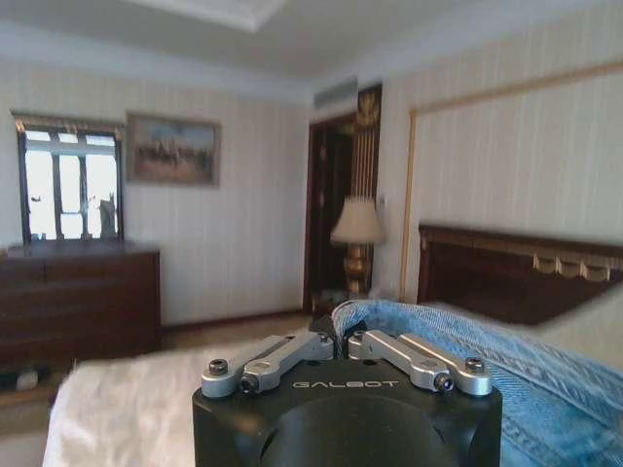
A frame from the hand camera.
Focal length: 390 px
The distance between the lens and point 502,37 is 215.6 cm.
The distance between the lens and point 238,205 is 384.0 cm.
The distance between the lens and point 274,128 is 393.5 cm.
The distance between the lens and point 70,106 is 303.3 cm.
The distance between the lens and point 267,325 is 392.6 cm.
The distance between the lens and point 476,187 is 232.1 cm.
